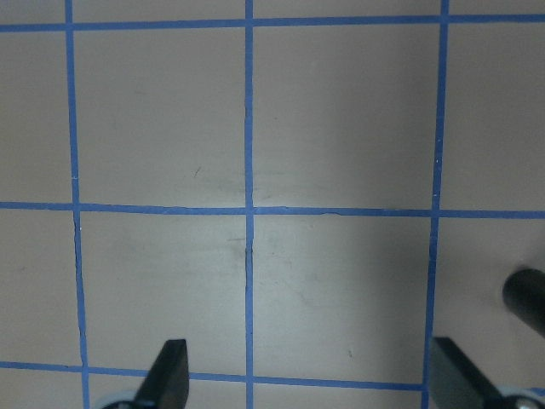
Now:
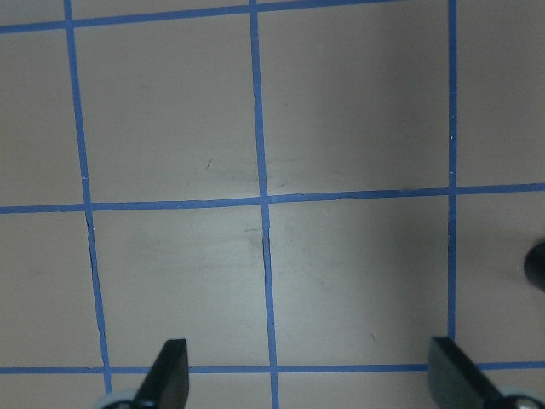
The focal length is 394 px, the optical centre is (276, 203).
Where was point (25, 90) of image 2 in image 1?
[22, 89]
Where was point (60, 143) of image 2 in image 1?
[52, 143]
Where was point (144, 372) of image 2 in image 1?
[123, 374]
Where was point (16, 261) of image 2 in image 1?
[2, 256]
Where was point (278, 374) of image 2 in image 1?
[254, 384]
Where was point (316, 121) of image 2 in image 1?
[304, 136]
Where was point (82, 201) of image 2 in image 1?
[70, 201]
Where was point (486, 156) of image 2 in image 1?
[470, 181]
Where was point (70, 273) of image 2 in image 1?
[54, 271]
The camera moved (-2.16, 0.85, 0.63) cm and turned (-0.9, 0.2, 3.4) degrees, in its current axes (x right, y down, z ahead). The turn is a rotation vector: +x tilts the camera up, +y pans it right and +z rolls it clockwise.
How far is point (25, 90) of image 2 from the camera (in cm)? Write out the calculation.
In image 1: (22, 89)
Lens distortion: small
Without the rotation = (22, 89) rotated by (0.9, -0.2, -3.4) degrees = (12, 97)
Shift in x = 12 - 25 = -13 px
Pixels from centre = 12 - 276 = -264 px
Depth = (focal length * move right - pixels from centre * move ahead) / shift = (394 * (-2.16) - (-264) * 0.63) / (-13) = (-851.04 - (-166.32)) / (-13) = -684.72 / (-13) = 52.7 cm
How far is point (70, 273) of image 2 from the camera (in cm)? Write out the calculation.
In image 1: (54, 271)
Lens distortion: small
Without the rotation = (54, 271) rotated by (0.9, -0.2, -3.4) degrees = (57, 278)
Shift in x = 57 - 70 = -13 px
Pixels from centre = 57 - 276 = -219 px
Depth = (focal length * move right - pixels from centre * move ahead) / shift = (394 * (-2.16) - (-219) * 0.63) / (-13) = (-851.04 - (-137.97)) / (-13) = -713.07 / (-13) = 54.9 cm
